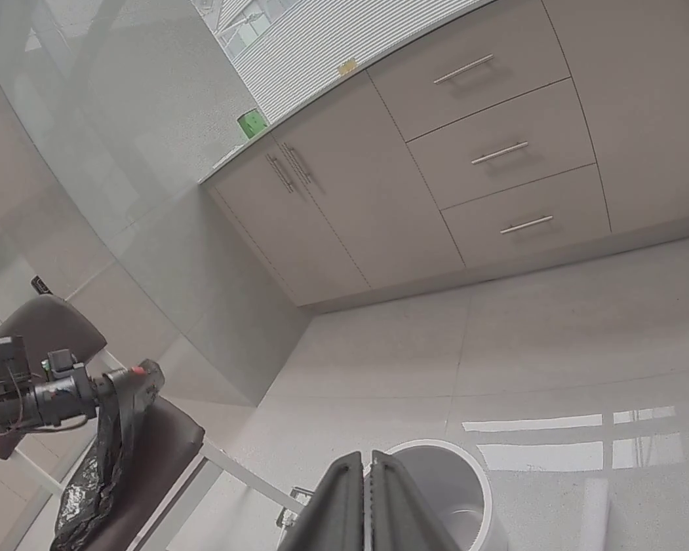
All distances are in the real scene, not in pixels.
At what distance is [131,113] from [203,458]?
1.189m

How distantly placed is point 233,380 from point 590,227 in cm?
127.6

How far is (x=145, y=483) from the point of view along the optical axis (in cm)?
44.3

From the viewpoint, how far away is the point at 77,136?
89.4cm

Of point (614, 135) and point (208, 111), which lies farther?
point (208, 111)

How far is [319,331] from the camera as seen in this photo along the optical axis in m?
1.476

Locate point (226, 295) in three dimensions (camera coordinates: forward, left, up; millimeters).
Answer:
(1263, 453, -75)

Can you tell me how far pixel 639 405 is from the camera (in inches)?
20.27

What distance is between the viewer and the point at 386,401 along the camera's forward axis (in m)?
0.949

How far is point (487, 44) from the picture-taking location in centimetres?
63.2

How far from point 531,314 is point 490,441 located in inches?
15.77

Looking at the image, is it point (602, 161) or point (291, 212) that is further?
point (291, 212)

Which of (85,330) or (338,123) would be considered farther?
(338,123)

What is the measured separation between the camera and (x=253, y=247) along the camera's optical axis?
4.572ft

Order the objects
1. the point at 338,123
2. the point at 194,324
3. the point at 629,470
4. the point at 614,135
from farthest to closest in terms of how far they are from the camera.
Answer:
the point at 194,324 → the point at 338,123 → the point at 614,135 → the point at 629,470

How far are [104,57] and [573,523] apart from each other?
188.5 centimetres

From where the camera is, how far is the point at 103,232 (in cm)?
93.7

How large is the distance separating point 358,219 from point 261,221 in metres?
0.404

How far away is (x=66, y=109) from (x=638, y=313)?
1.788m

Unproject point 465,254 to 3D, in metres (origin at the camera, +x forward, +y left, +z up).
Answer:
(1.019, -0.379, 0.066)

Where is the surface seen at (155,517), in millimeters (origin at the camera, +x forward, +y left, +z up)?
(424, 303, -380)

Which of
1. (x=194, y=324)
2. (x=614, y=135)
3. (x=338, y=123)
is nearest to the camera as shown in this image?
(x=614, y=135)

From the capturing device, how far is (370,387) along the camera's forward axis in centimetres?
103.2
